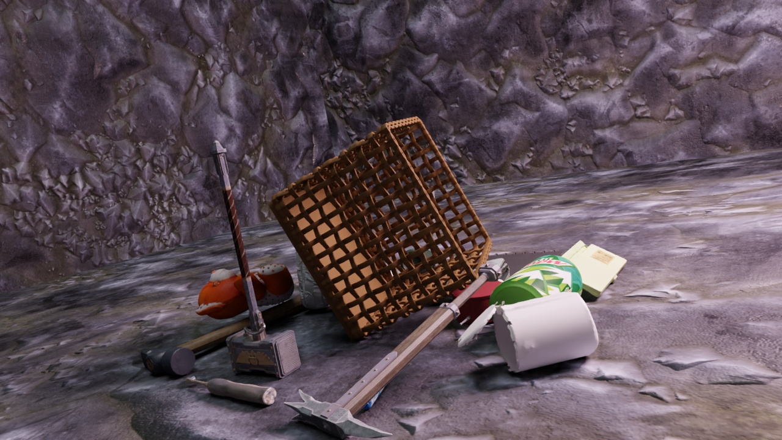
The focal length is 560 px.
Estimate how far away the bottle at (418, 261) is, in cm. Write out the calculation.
Opposite edges: (404, 250), (430, 250)
Real size across the line of sight ≈ 5.5 cm
Size in pixels = 430 - 404 = 26 px
Depth = focal length * real size / size in pixels = 560 * 5.5 / 26 = 118.5 cm
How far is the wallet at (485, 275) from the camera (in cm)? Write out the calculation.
Opposite edges: (455, 303), (509, 271)
Real size across the line of sight ≈ 10.8 cm
Size in pixels = sqrt((509 - 455)^2 + (303 - 271)^2) = 63 px
Depth = focal length * real size / size in pixels = 560 * 10.8 / 63 = 96.0 cm
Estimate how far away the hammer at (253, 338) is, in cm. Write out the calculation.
Opposite edges: (218, 141), (268, 374)
Real size across the line of sight ≈ 32.5 cm
Size in pixels = sqrt((268 - 218)^2 + (374 - 141)^2) = 238 px
Depth = focal length * real size / size in pixels = 560 * 32.5 / 238 = 76.5 cm
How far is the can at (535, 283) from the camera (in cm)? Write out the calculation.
Opposite edges: (489, 296), (582, 280)
Real size across the line of sight ≈ 12.6 cm
Size in pixels = sqrt((582 - 489)^2 + (296 - 280)^2) = 94 px
Depth = focal length * real size / size in pixels = 560 * 12.6 / 94 = 75.1 cm
